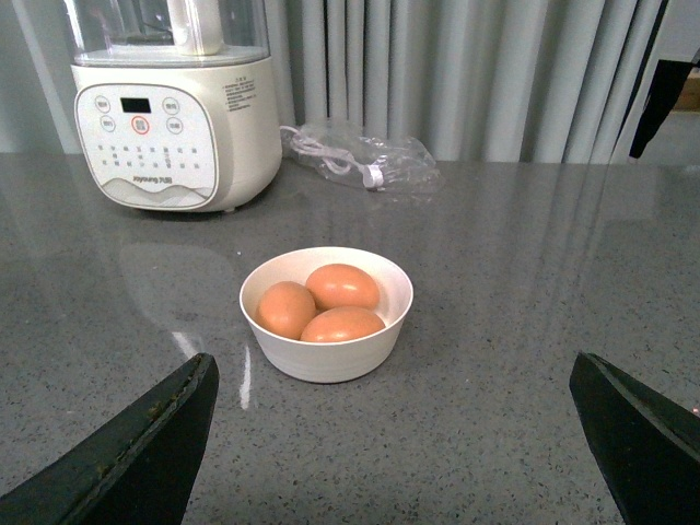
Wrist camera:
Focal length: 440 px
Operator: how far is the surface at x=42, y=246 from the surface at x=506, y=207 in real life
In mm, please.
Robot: 540
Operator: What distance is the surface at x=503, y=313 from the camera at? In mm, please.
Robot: 357
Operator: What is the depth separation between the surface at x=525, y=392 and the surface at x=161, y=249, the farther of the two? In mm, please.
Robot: 169
